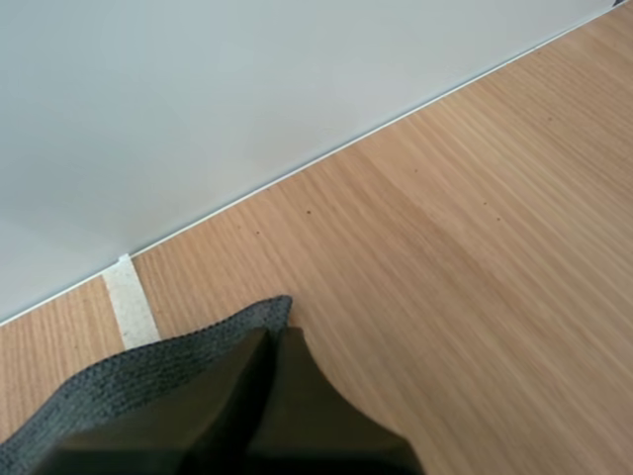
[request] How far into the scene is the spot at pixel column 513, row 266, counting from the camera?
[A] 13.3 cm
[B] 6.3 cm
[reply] A
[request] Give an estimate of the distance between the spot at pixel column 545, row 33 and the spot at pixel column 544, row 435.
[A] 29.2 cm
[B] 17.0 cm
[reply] B
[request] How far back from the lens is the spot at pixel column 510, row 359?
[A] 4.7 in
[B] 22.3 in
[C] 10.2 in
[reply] A
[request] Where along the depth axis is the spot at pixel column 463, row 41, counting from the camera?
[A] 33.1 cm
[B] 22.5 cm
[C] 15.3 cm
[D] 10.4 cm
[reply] C
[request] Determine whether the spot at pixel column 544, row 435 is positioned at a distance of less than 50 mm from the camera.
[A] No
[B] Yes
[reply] A
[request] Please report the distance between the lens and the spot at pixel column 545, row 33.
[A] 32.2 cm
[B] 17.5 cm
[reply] B
